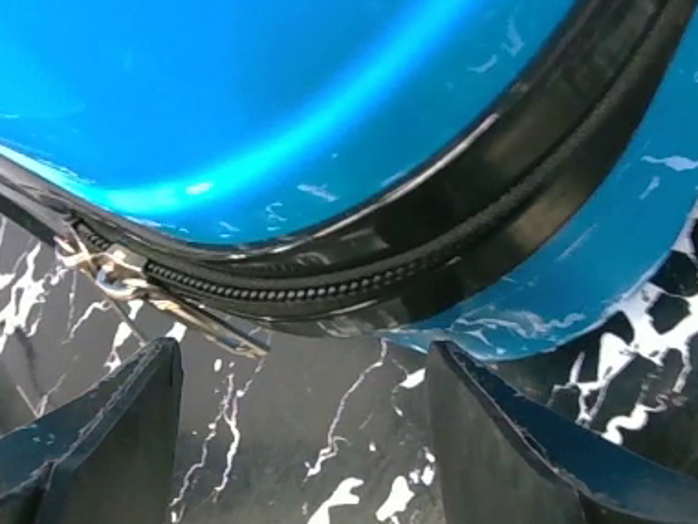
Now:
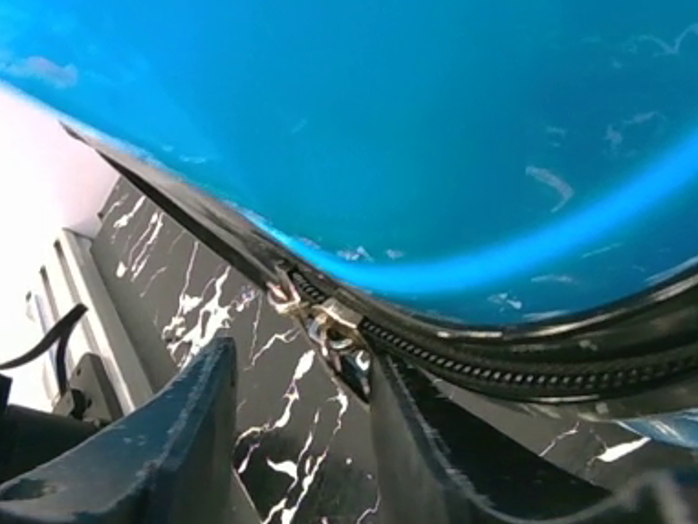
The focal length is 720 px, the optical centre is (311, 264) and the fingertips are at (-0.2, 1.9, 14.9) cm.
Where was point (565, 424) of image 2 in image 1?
[357, 347]
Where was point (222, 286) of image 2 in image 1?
[35, 260]
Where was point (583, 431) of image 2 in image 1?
[386, 361]
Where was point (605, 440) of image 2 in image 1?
[404, 366]
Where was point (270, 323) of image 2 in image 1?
[86, 292]
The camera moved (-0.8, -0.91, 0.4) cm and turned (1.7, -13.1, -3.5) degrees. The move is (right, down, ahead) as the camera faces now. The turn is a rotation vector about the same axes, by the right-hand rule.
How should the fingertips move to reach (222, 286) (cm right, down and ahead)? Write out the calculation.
In image 1: (35, 260)
Lens distortion: small
With the camera's turn undone = (35, 260) rotated by (-1.7, 13.1, 3.5) degrees = (211, 270)
Shift in y = 270 − 286 = -16 px
Pixels from centre = 270 − 264 = 6 px
Depth = (focal length × move down − pixels from centre × move ahead) / shift = (720 × (-0.91) − 6 × 0.4) / (-16) = (-655.2 − 2.4) / (-16) = -657.6 / (-16) = 41.1 cm
Right of the camera = (x − centre x) × depth / focal length = (222 − 311) × 41.1 / 720 = -5.1 cm
Down from the camera = (y − centre y) × depth / focal length = (286 − 264) × 41.1 / 720 = 1.3 cm
From the fingertips = (right, down, depth) − fingertips = (-5.1, 1.3, 41.1) − (-0.2, 1.9, 14.9) = (-4.9, -0.6, 26.2) cm
Between the fingers? no
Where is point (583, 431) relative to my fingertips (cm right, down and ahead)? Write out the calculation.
In image 1: (386, 361)
Lens distortion: small
With the camera's turn undone = (386, 361) rotated by (-1.7, 13.1, 3.5) degrees = (553, 398)
Shift in y = 398 − 431 = -33 px
Pixels from centre = 398 − 264 = 134 px
Depth = (focal length × move down − pixels from centre × move ahead) / shift = (720 × (-0.91) − 134 × 0.4) / (-33) = (-655.2 − 53.6) / (-33) = -708.8 / (-33) = 21.5 cm
Right of the camera = (x − centre x) × depth / focal length = (583 − 311) × 21.5 / 720 = 8.1 cm
Down from the camera = (y − centre y) × depth / focal length = (431 − 264) × 21.5 / 720 = 5.0 cm
From the fingertips = (right, down, depth) − fingertips = (8.1, 5.0, 21.5) − (-0.2, 1.9, 14.9) = (8.3, 3.1, 6.6) cm
Between the fingers? no
